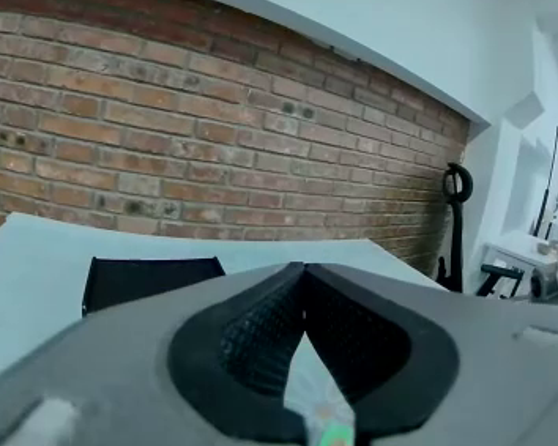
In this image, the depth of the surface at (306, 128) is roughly 26.9 inches.
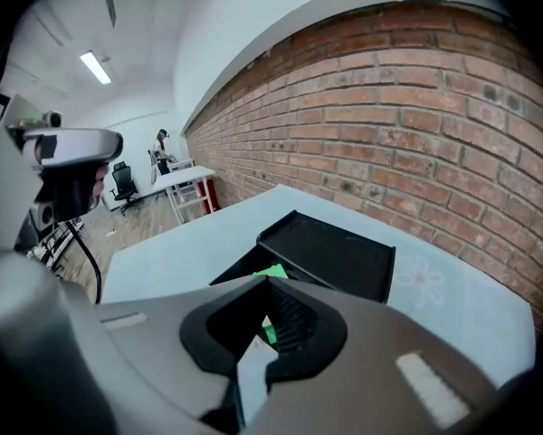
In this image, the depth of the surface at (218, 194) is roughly 71.4 inches.
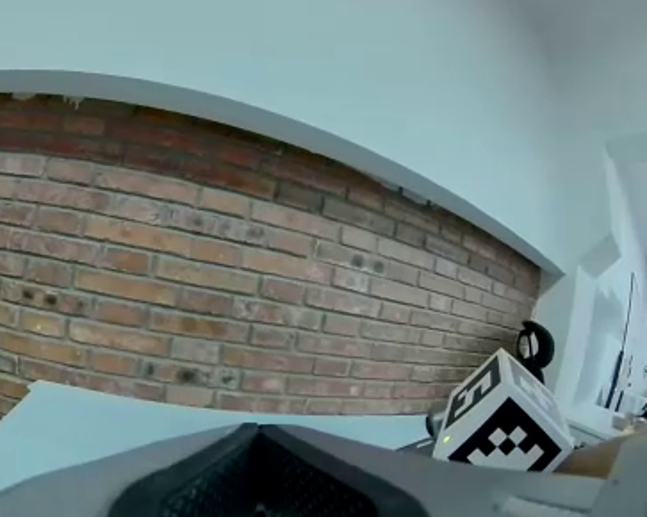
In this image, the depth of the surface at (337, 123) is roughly 21.9 inches.
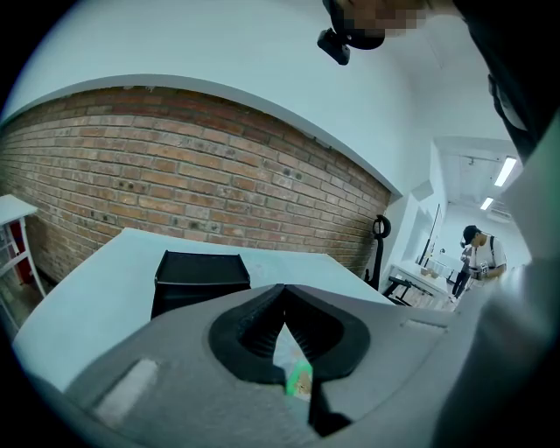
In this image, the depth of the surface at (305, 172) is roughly 26.9 inches.
